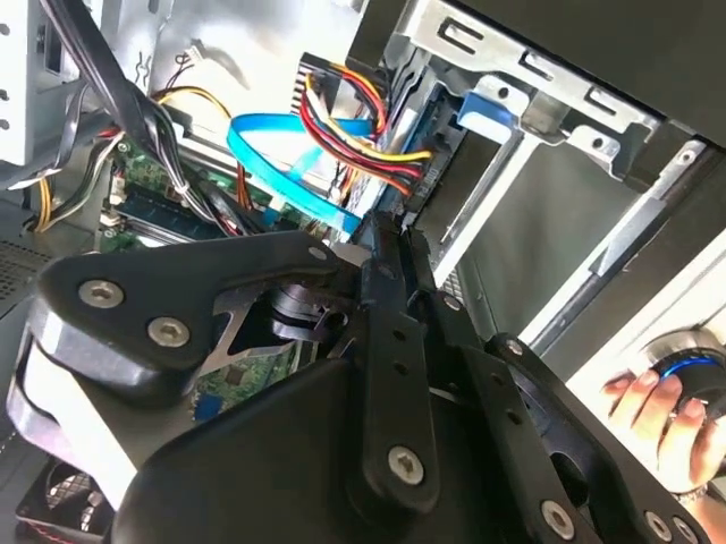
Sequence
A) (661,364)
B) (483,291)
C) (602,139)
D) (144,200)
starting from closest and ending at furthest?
(602,139) < (483,291) < (144,200) < (661,364)

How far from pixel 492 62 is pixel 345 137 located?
5.3 cm

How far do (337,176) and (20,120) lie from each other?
15.0 cm

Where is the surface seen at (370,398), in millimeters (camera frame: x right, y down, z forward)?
(2, 20, 72)

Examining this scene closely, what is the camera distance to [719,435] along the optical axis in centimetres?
38.1

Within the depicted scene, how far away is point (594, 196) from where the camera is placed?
0.20 metres

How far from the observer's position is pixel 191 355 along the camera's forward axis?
6.8cm

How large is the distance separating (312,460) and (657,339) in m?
0.42

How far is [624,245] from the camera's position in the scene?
0.15 m

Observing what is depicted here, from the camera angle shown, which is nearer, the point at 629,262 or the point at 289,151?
the point at 629,262

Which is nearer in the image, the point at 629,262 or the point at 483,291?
the point at 629,262

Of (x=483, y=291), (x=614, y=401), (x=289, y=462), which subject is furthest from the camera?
(x=614, y=401)

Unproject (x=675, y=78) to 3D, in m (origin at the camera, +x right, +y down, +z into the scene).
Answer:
(0.083, -0.051, 0.118)

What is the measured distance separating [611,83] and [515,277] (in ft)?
0.46

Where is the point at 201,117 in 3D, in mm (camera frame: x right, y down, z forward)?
(-105, -101, 295)

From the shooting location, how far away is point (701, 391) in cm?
35.6

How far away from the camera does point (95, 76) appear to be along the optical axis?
6.65 inches

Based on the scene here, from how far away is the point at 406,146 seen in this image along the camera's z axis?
0.513 ft

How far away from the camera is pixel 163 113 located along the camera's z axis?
22.7 cm

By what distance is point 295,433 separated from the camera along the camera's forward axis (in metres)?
0.07

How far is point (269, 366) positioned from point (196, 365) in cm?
34.4

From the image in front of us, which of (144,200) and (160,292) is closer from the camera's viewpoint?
(160,292)

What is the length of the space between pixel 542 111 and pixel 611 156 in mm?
27
